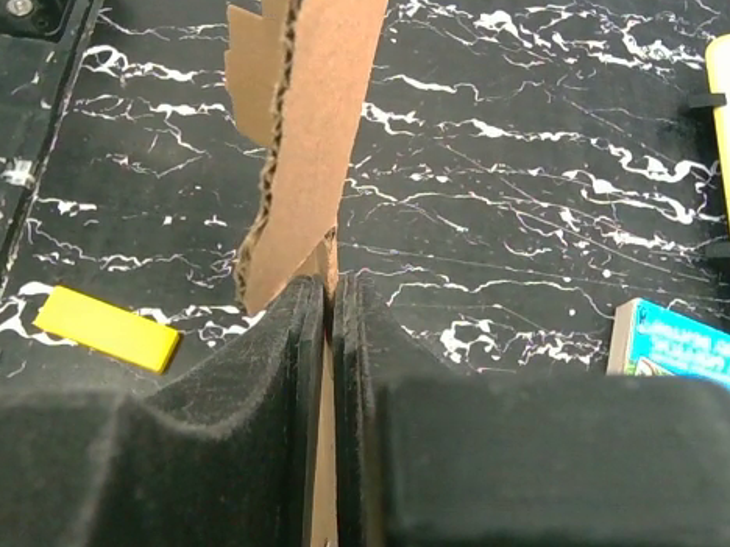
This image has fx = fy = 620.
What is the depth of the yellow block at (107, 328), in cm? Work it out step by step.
Real size ≈ 8.9 cm
Edge pixels: (44, 305), (171, 353)
Size in pixels = √((171 - 44)² + (353 - 305)²) = 136 px
Depth = focal length · real size / size in pixels = 620 · 8.9 / 136 = 40.6 cm
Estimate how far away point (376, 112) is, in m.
0.521
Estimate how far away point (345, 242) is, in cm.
46.9
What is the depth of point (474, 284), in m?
0.473
